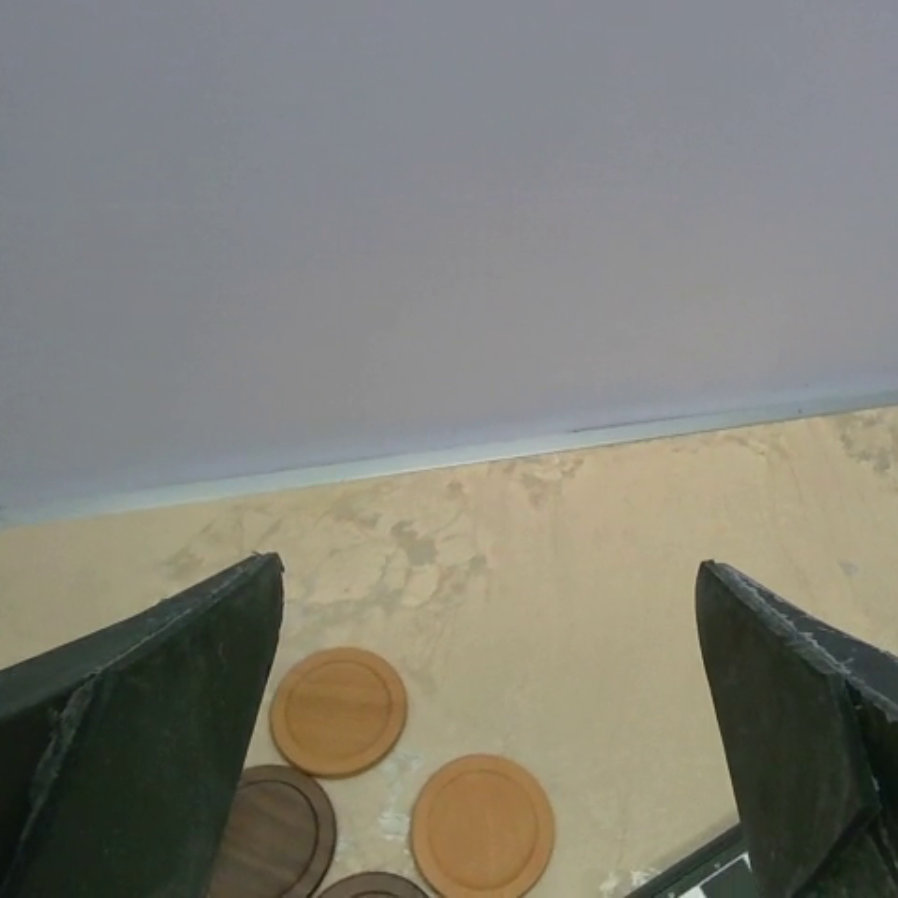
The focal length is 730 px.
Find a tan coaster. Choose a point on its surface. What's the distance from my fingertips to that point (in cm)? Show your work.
Where the fingertips would meet: at (487, 575), depth ≈ 14.8 cm
Tan coaster: at (481, 814), depth ≈ 46.0 cm
Ahead = object depth - fingertip depth = 46.0 - 14.8 = 31.2 cm
Right of the fingertips ≈ -2.1 cm
Down from the fingertips ≈ 20.4 cm
Straight-line distance = √(ahead² + right² + down²) = √(31.2² + (-2.1)² + 20.4²) = 37.3 cm
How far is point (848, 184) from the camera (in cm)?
60.4
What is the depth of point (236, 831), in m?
0.43
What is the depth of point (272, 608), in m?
0.14
